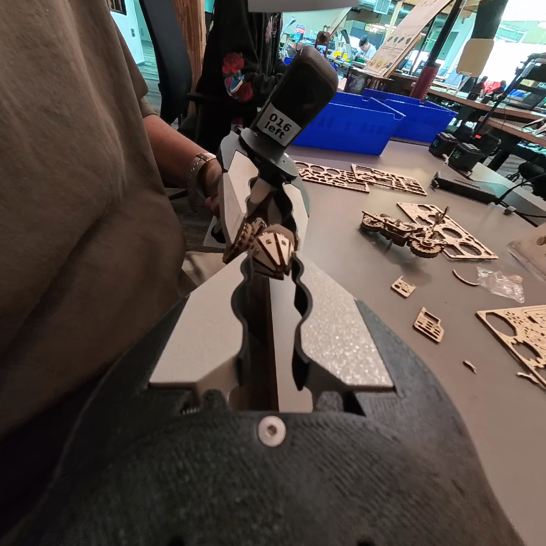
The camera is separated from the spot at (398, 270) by 31.7 centimetres.
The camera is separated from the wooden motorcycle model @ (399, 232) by 33.1 centimetres.
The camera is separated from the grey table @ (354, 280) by 28.9 centimetres.
